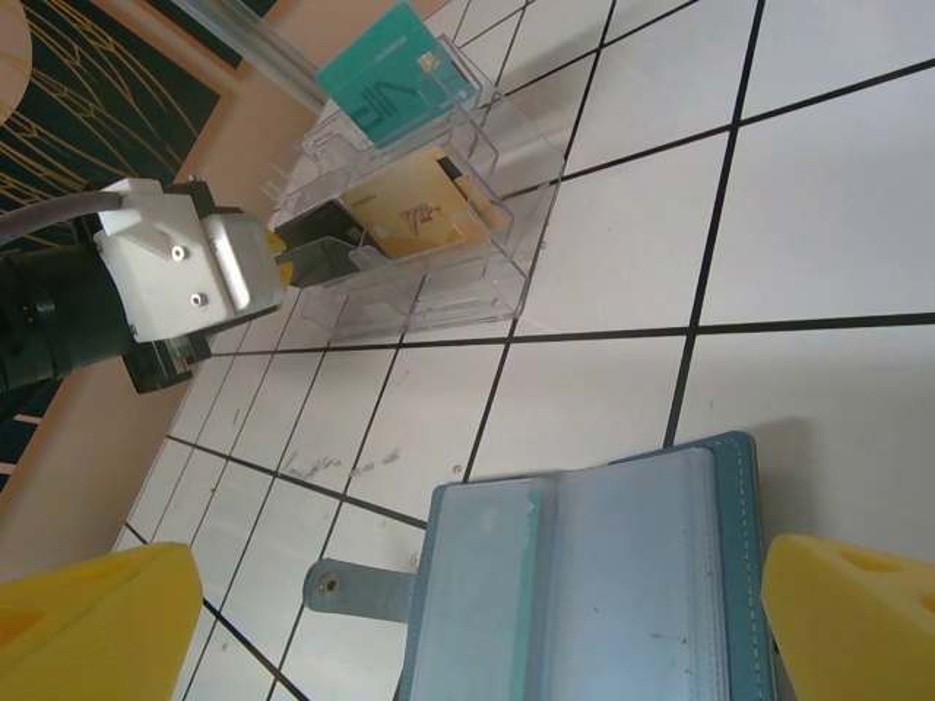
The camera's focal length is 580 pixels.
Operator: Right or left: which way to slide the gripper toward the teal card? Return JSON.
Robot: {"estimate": "left"}
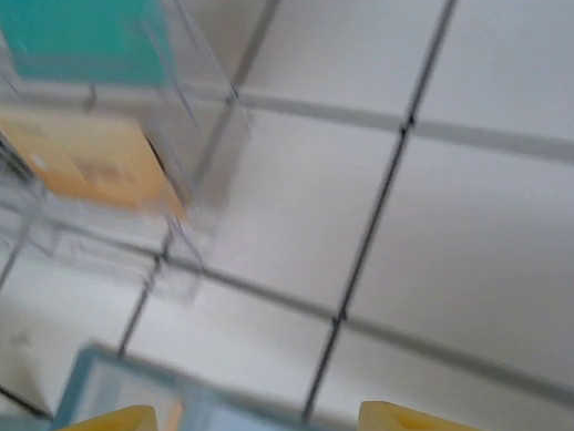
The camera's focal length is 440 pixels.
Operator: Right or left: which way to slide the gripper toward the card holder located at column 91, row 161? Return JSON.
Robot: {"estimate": "left"}
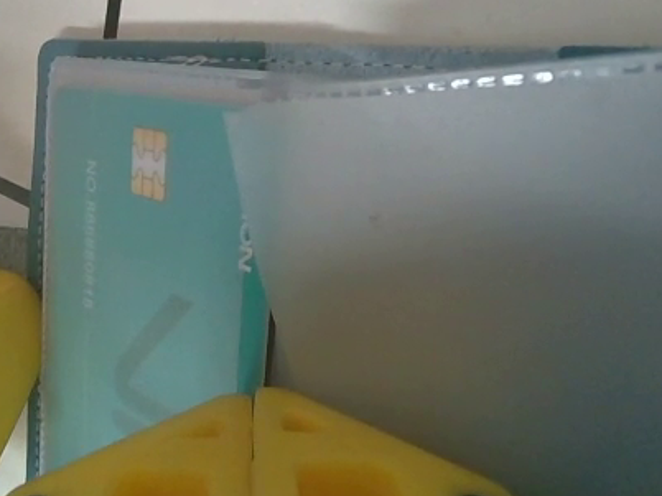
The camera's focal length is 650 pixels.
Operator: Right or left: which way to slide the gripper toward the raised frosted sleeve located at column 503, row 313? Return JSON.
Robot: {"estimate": "right"}
